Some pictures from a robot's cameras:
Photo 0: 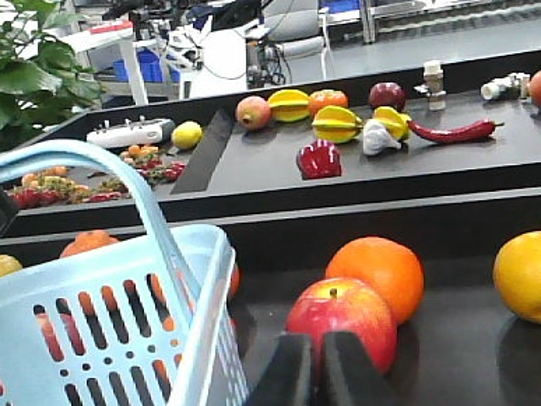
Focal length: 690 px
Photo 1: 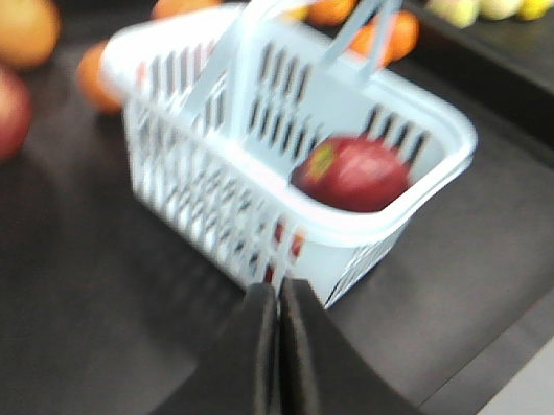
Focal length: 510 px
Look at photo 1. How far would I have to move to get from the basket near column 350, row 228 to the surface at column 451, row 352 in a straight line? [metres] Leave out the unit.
0.195
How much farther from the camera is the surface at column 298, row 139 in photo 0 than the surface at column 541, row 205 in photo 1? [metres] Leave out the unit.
0.822
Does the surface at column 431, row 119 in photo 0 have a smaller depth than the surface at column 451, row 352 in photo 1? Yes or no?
No.
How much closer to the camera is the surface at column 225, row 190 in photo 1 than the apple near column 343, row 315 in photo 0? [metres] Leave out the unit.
0.194
